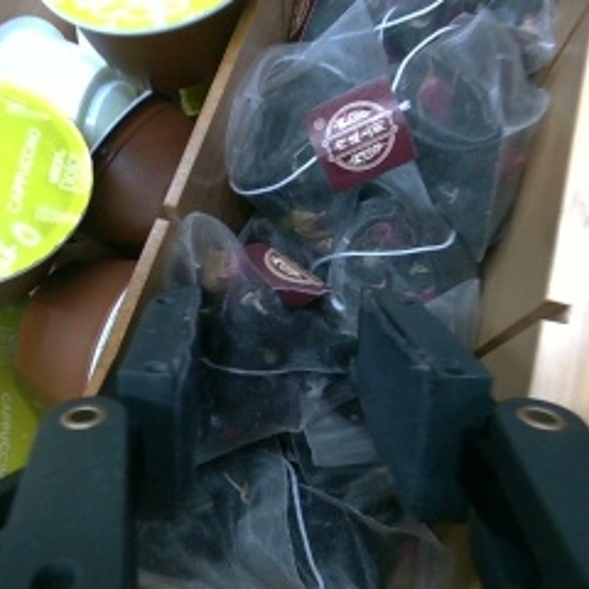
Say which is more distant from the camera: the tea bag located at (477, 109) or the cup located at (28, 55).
cup
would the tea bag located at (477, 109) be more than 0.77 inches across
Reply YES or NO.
YES
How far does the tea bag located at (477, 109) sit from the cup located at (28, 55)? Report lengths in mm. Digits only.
114
